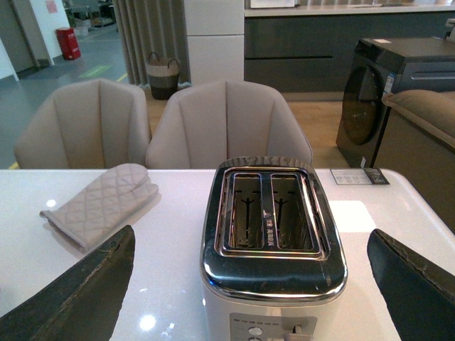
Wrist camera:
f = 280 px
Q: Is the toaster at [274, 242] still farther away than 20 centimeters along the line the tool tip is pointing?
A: no
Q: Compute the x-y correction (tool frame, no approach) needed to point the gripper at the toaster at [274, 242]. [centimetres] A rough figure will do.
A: Just 4 centimeters to the right and 15 centimeters down.
